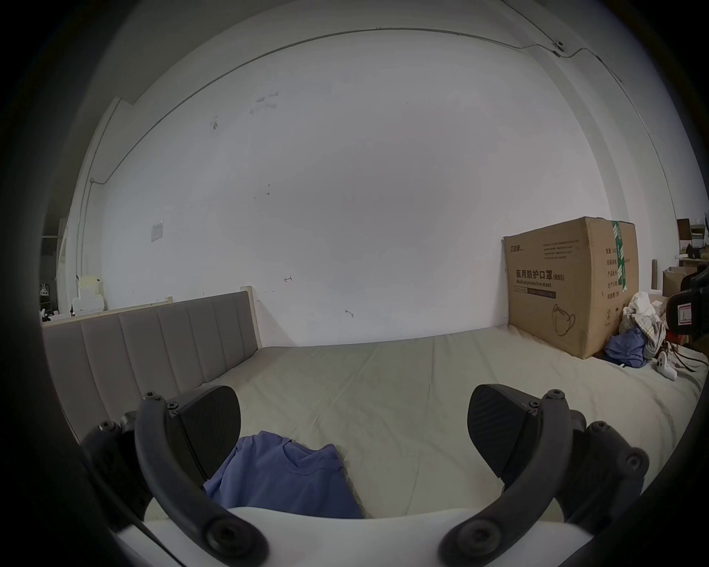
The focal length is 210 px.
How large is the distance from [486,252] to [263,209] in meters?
1.340

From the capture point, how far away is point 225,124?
3.854 ft

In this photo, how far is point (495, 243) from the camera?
100.5cm

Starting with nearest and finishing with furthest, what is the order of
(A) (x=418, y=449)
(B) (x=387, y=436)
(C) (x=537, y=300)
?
(A) (x=418, y=449) < (B) (x=387, y=436) < (C) (x=537, y=300)

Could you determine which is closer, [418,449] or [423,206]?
[418,449]

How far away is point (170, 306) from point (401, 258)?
1097 millimetres

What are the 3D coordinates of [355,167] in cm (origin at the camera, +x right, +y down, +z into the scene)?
(0.5, -66.8, 107.7)

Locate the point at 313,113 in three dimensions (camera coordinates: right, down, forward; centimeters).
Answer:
(-28.0, -115.2, 108.3)

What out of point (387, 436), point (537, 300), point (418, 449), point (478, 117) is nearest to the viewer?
point (418, 449)

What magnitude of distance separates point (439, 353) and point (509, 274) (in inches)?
25.19

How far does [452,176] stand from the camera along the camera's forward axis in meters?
1.008

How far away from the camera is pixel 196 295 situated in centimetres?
127.1

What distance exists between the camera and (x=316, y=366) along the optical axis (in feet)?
2.776

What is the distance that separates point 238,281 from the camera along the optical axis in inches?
47.80

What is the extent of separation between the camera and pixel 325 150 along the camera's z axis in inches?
43.00

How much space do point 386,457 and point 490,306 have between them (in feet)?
3.366

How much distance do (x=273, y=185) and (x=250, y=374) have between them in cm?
106.8

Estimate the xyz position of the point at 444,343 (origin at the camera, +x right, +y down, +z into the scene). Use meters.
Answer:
(0.423, 0.283, 0.912)

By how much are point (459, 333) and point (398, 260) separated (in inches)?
20.30

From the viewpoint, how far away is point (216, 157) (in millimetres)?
1194

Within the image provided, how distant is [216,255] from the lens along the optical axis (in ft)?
4.027

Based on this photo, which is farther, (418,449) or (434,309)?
(434,309)
